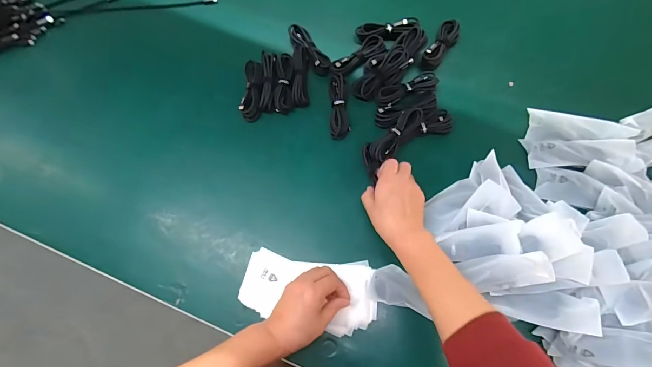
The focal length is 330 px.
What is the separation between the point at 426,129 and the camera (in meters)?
0.552

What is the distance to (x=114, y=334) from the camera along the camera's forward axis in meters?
1.504

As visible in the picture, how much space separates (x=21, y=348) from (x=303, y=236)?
1564 mm

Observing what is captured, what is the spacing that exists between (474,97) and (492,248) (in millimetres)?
285

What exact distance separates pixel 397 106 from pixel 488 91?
17.6 cm

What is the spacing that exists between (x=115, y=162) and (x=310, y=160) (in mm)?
343

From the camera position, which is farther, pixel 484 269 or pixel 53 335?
pixel 53 335

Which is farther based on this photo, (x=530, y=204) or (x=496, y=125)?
(x=496, y=125)

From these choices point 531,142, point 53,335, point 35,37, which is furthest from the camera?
point 53,335

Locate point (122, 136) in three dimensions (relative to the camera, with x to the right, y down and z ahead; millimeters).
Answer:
(-369, -86, 607)

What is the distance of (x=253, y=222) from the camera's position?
54.2 centimetres

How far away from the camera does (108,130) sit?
608 millimetres

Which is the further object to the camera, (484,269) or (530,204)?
(530,204)

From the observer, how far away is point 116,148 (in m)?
0.598

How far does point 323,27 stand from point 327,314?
22.93 inches

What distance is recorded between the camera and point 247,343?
379mm

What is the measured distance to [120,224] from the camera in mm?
548

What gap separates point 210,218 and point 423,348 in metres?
0.378

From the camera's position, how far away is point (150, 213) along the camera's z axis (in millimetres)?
554

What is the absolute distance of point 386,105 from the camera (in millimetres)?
567

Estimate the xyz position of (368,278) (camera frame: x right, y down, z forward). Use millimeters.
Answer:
(64, 140, 494)

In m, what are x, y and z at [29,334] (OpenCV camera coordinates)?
(-1.211, 0.615, 1.365)

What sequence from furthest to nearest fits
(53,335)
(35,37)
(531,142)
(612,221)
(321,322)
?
1. (53,335)
2. (35,37)
3. (531,142)
4. (612,221)
5. (321,322)
